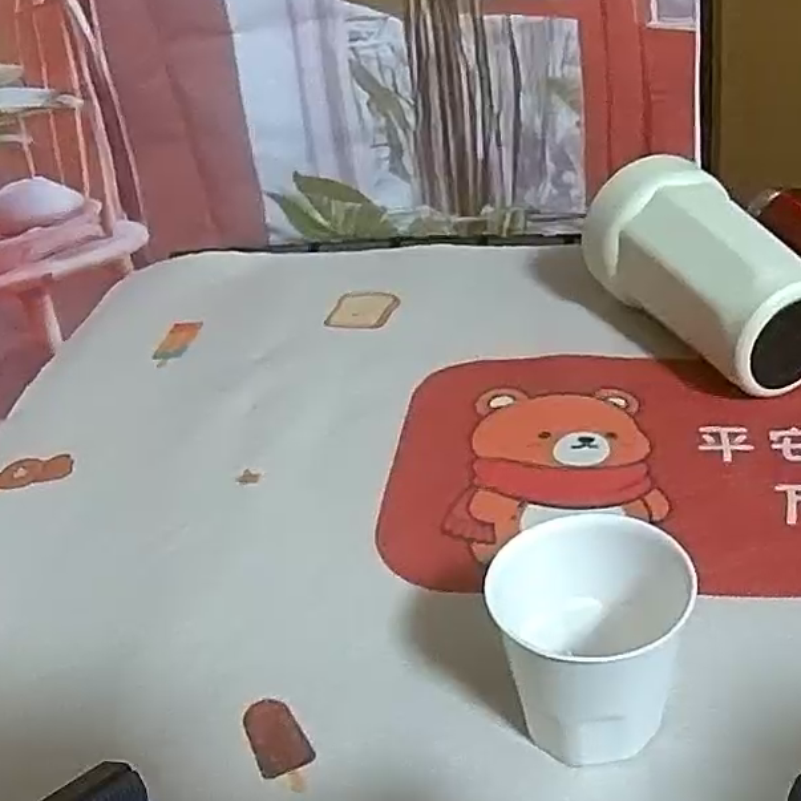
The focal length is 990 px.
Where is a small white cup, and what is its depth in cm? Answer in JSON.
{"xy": [586, 599], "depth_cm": 33.7}
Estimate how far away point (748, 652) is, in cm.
36.6
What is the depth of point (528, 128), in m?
0.78
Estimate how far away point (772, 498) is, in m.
0.43
